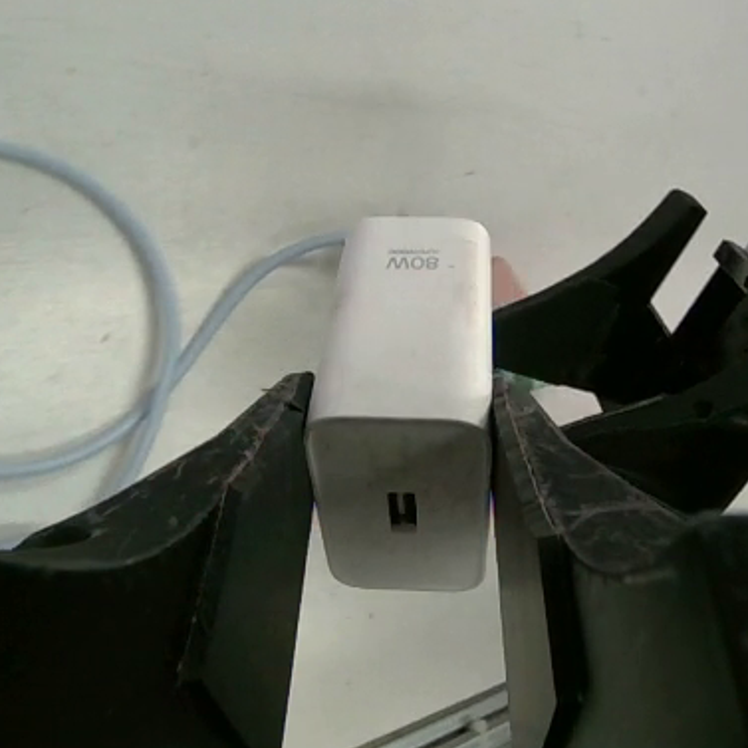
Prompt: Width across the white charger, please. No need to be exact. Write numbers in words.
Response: Three centimetres.

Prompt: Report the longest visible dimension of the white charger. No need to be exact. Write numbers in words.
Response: Seven centimetres.

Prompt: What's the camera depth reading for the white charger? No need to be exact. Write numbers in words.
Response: Fourteen centimetres.

